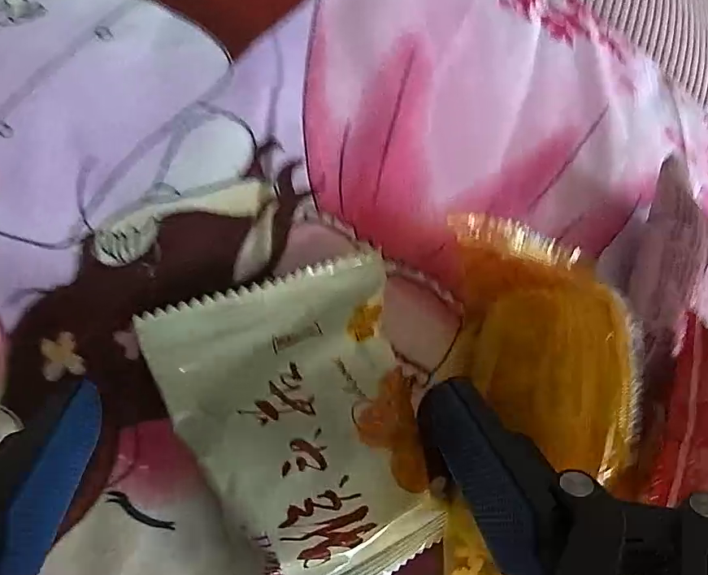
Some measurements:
Operator: how far away is the pale green snack packet seen at (297,422) from the surface at (491,33)
I need it in centimetres. Tell me briefly.
Robot: About 17.3 centimeters, straight-line.
Operator: What's the distance to the pale green snack packet seen at (297,422) from the camera position, in centimetres? Tell me briefly.
Robot: 11.4 centimeters from the camera.
Operator: What distance separates the orange packet seen at (549,365) from the camera, in centimetres? Tell me briefly.
Robot: Its depth is about 11.4 centimeters.
